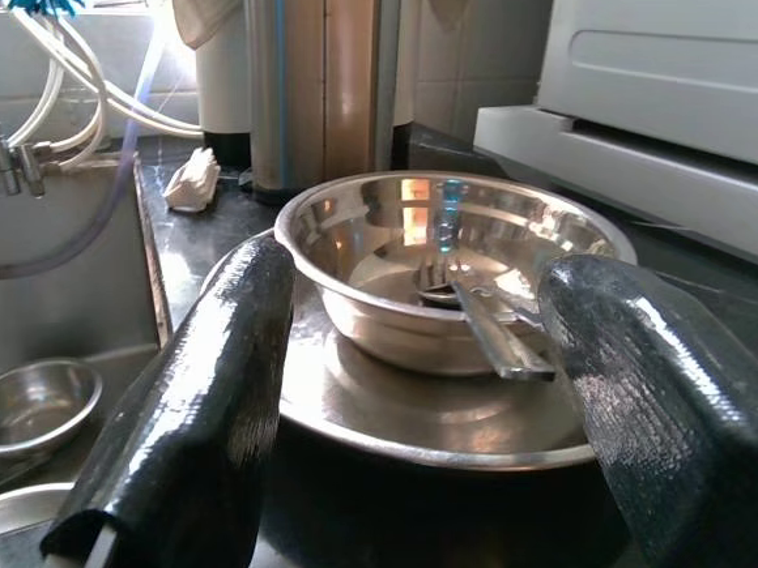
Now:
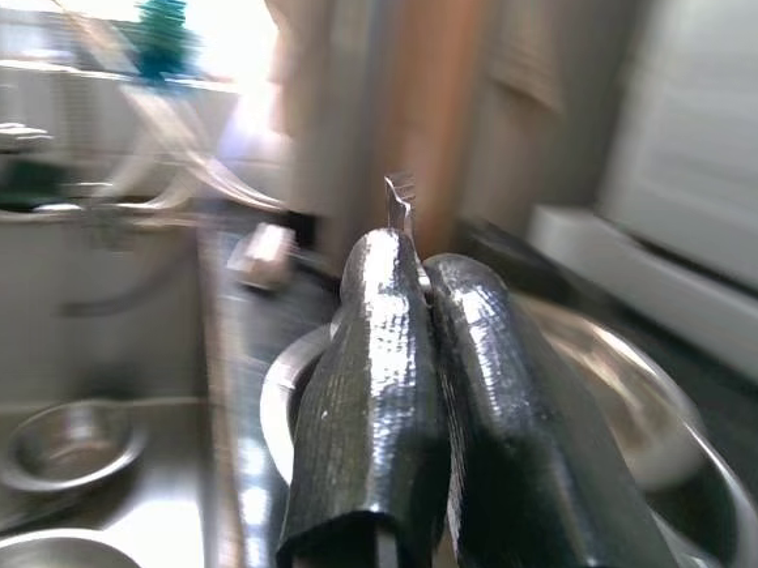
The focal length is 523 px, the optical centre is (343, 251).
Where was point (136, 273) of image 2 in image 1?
[69, 224]
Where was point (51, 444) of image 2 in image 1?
[10, 410]
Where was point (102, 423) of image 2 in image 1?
[62, 380]
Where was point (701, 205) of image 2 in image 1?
[629, 73]
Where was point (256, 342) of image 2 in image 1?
[193, 256]
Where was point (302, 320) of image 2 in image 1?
[240, 231]
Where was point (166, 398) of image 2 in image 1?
[126, 349]
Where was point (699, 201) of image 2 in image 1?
[627, 69]
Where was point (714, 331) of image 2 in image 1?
[650, 195]
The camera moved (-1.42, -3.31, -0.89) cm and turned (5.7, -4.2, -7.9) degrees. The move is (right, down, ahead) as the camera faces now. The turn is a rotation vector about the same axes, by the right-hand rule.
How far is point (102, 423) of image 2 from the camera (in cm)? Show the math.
Same point in image 1: (62, 380)
Lens distortion: small
With the camera's turn undone = (62, 380) rotated by (-5.7, 4.2, 7.9) degrees = (85, 393)
Disparity in y = 393 - 423 = -30 px
Pixels from centre = 393 - 251 = 142 px
Depth = (focal length · move down - pixels from centre · move ahead) / disparity = (523 · (-3.31) - 142 · (-0.89)) / (-30) = (-1731.13 - (-126.38)) / (-30) = -1604.75 / (-30) = 53.5 cm
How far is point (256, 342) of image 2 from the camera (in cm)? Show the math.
Same point in image 1: (193, 256)
Lens distortion: small
With the camera's turn undone = (193, 256) rotated by (-5.7, 4.2, 7.9) degrees = (230, 290)
Disparity in y = 290 - 342 = -52 px
Pixels from centre = 290 - 251 = 39 px
Depth = (focal length · move down - pixels from centre · move ahead) / disparity = (523 · (-3.31) - 39 · (-0.89)) / (-52) = (-1731.13 - (-34.71)) / (-52) = -1696.42 / (-52) = 32.6 cm
